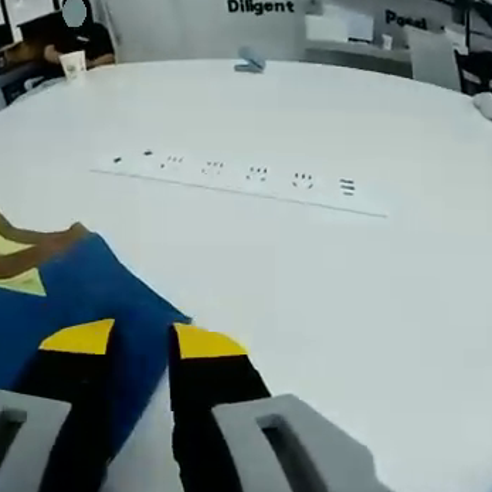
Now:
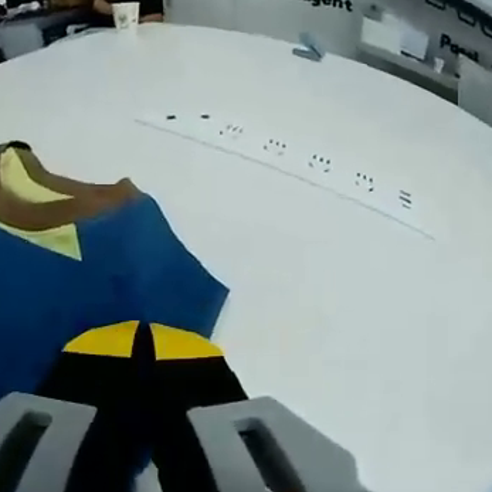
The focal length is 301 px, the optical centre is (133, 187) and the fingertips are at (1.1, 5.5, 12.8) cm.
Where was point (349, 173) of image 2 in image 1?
[286, 176]
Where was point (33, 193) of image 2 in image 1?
[2, 247]
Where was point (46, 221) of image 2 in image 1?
[14, 269]
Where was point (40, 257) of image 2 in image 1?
[12, 299]
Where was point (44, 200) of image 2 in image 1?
[12, 252]
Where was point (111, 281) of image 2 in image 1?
[71, 309]
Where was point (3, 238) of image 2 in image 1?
out of view
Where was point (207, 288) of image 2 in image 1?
[155, 307]
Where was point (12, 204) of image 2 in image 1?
out of view
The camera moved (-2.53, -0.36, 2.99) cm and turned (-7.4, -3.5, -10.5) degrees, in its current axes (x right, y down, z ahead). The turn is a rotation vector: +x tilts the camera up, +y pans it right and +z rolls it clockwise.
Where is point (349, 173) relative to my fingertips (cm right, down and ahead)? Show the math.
Match in image 1: (286, 176)
Lens distortion: too large to triangulate
Depth by eye ≈ 20.5 cm
Right of the camera ≈ 18.0 cm
Down from the camera ≈ -1.2 cm
From the fingertips = (right, down, depth) − fingertips = (18.0, -1.2, 20.5) − (1.1, 5.5, 12.8) = (16.9, -6.7, 7.7) cm
Between the fingers? no
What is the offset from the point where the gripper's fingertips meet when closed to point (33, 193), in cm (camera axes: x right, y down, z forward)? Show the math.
Match in image 1: (2, 247)
Lens distortion: too large to triangulate
Depth by eye ≈ 19.7 cm
Right of the camera ≈ -6.9 cm
Down from the camera ≈ 0.4 cm
From the fingertips = (right, down, depth) − fingertips = (-6.9, 0.4, 19.7) − (1.1, 5.5, 12.8) = (-8.0, -5.1, 6.9) cm
Between the fingers? no
